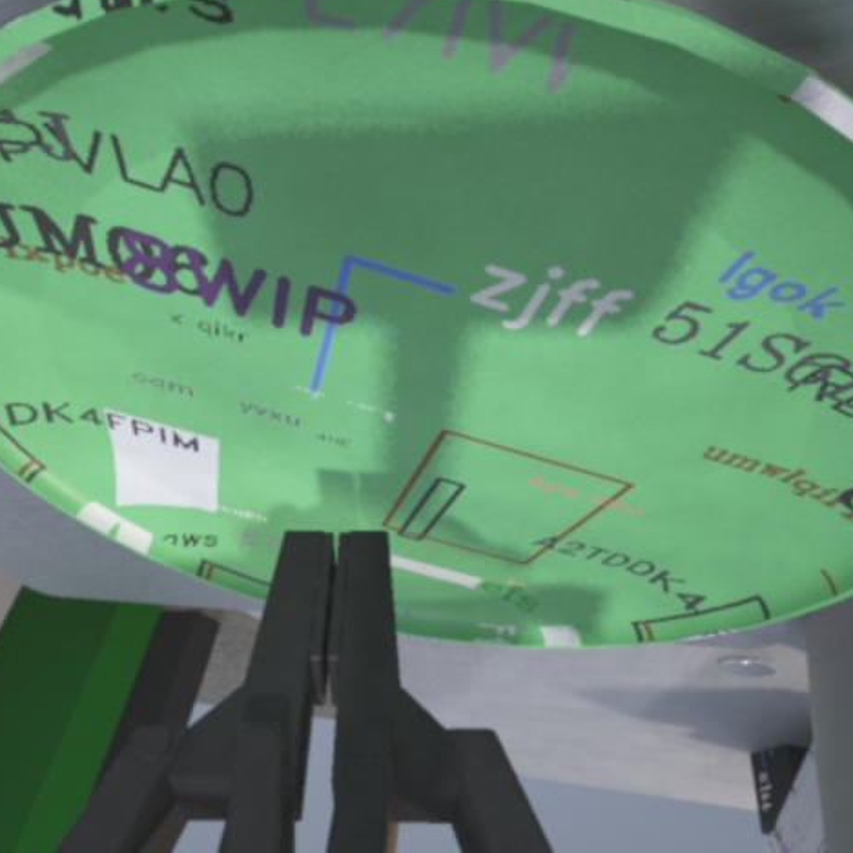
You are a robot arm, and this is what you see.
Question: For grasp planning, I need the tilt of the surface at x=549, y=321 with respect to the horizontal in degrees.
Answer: ~0°

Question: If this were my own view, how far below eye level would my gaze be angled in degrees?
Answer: ~34°

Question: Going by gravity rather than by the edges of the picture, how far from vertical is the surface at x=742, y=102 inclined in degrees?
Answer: ~56°

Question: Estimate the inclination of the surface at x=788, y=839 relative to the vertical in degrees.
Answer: ~0°

